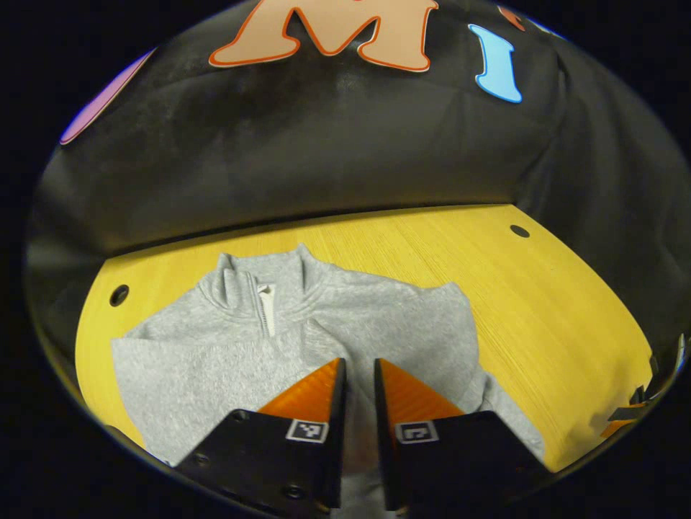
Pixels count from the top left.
Operator: is pixel 497,192 closer than 100 centimeters to the camera
Robot: yes
Operator: is pixel 364,168 closer than 17 centimeters to the camera
Robot: no
Operator: is pixel 521,200 closer than 120 centimeters to the camera
Robot: yes
Operator: is pixel 407,178 closer than 90 centimeters to the camera
Robot: yes
Operator: is pixel 415,315 closer than 13 centimeters to the camera
Robot: no
Operator: is pixel 256,294 closer than 20 centimeters to the camera
Robot: no
Operator: Less than 30 centimeters between the lens and pixel 472,390?
Robot: yes
